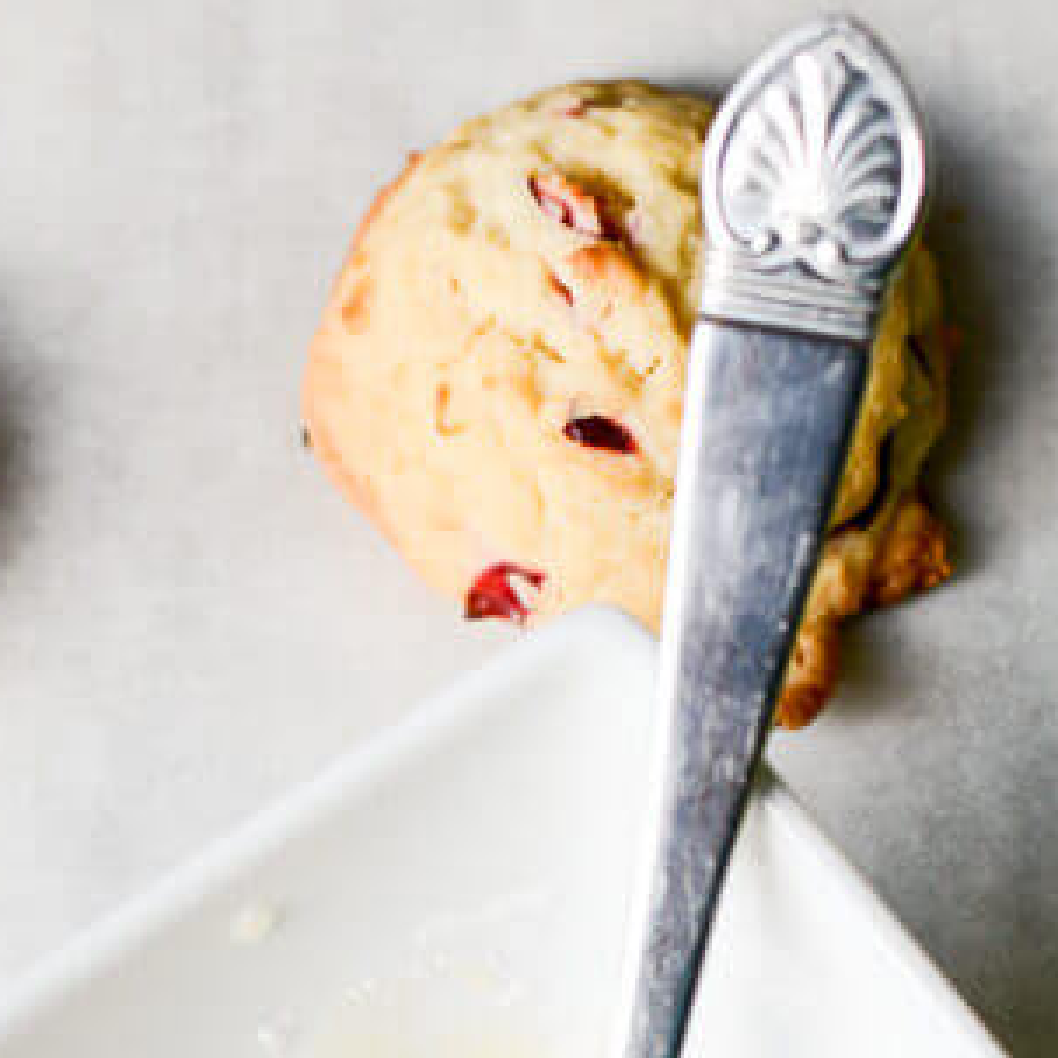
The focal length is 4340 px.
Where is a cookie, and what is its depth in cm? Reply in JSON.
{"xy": [584, 378], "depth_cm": 33.1}
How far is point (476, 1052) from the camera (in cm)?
32.2
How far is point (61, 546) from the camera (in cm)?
35.2
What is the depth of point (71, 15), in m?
0.360
